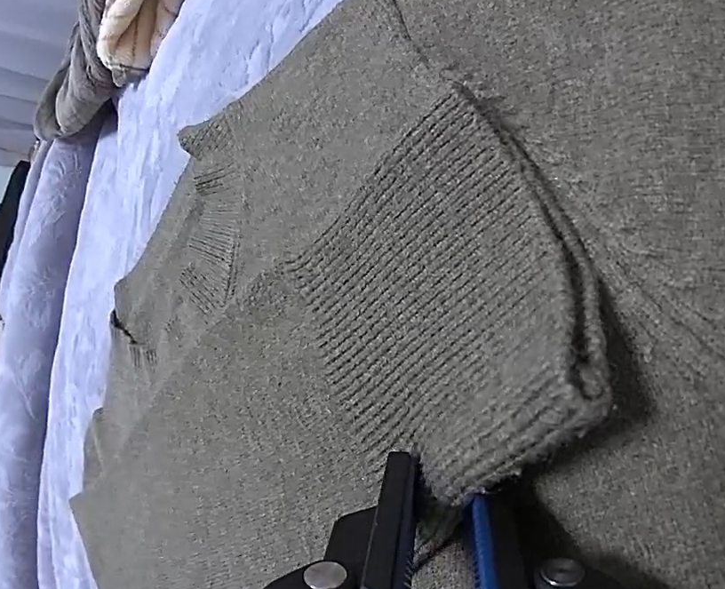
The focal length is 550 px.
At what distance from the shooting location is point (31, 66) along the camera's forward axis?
1.585 m

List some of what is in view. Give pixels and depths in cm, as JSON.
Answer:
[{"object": "ribbed cuff", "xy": [452, 295], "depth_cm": 10.6}]

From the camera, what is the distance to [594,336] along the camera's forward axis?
0.269 ft

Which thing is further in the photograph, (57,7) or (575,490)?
(57,7)

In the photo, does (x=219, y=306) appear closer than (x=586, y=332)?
No

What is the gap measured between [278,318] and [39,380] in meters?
0.560

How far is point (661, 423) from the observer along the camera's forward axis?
7.2 centimetres

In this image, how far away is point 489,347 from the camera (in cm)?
9.6

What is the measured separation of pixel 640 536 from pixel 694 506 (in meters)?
0.011

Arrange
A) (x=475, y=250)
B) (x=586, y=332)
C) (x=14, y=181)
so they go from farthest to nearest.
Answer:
(x=14, y=181) > (x=475, y=250) > (x=586, y=332)

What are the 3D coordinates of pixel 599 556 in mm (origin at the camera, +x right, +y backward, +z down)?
(38, -76, 44)

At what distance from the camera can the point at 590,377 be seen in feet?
0.262

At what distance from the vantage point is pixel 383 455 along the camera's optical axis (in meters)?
0.116

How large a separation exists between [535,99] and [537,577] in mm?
88

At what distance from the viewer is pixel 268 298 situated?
0.162 metres

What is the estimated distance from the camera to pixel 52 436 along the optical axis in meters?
0.502

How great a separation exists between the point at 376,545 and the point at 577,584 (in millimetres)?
33

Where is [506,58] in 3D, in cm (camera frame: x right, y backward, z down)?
(3.0, -10.7, -5.2)
